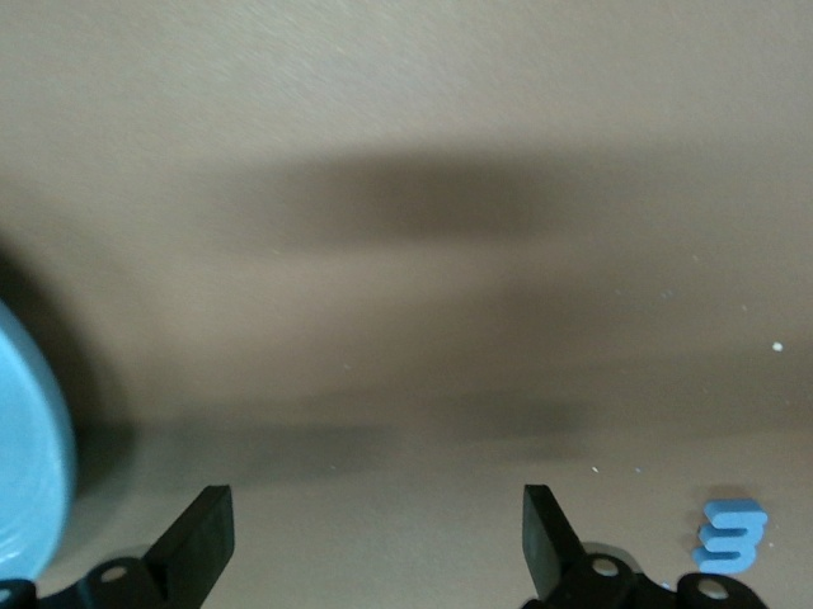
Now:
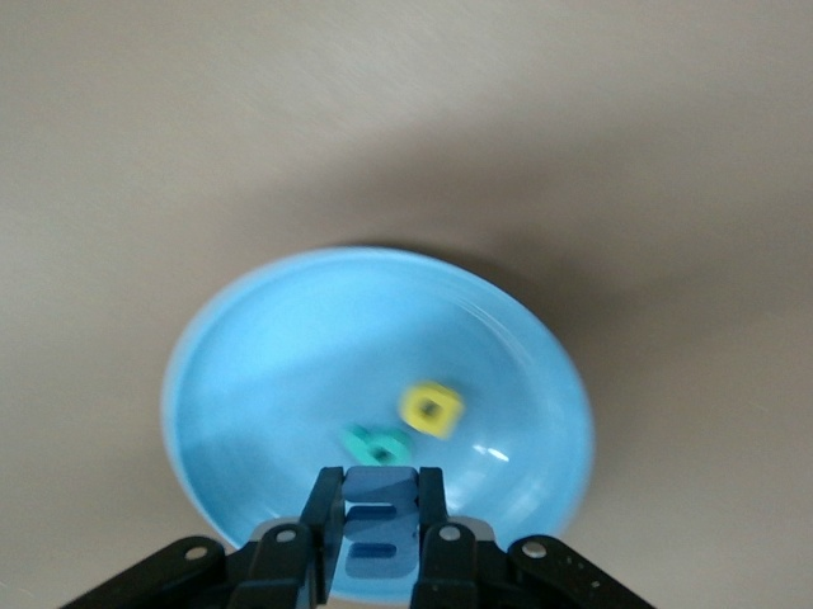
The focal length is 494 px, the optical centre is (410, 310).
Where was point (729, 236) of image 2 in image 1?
[288, 261]
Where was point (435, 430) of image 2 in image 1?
out of view
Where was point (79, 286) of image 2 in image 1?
out of view
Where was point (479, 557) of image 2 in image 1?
on the gripper
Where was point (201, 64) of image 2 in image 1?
out of view
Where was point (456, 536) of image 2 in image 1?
on the gripper
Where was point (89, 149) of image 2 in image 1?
out of view
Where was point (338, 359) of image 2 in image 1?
out of view
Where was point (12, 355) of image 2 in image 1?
out of view
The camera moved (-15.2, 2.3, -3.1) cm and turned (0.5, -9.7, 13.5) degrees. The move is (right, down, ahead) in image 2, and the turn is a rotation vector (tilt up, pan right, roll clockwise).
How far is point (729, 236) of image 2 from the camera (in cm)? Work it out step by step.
Match in image 1: (288, 261)
Lens distortion: small
With the camera's turn undone = (288, 261) rotated by (-0.5, 9.7, -13.5) degrees = (366, 286)
Disparity in x = 366 - 729 = -363 px
Pixels from centre = 366 - 410 = -44 px
Depth = (focal length * move right - pixels from centre * move ahead) / disparity = (494 * (-15.2) - (-44) * (-3.1)) / (-363) = (-7508.8 - 136.4) / (-363) = -7645.2 / (-363) = 21.1 cm
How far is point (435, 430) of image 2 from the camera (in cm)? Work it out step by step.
Match in image 1: out of view, so can't triangulate
Depth: about 23.8 cm
